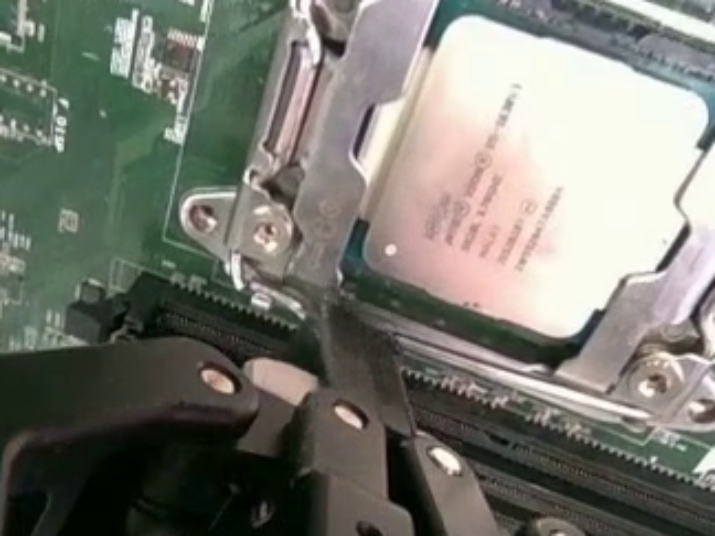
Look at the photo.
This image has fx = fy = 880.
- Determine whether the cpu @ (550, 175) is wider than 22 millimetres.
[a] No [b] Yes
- [b]
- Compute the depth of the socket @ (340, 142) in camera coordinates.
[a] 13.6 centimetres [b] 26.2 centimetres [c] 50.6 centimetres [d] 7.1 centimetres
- [a]
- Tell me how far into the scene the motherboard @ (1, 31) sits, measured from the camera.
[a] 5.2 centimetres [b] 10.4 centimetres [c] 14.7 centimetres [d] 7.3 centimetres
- [c]
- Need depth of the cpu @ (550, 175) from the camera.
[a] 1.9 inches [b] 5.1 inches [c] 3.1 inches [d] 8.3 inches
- [b]
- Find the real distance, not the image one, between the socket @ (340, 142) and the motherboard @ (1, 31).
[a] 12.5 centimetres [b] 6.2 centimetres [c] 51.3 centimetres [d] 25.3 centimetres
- [b]
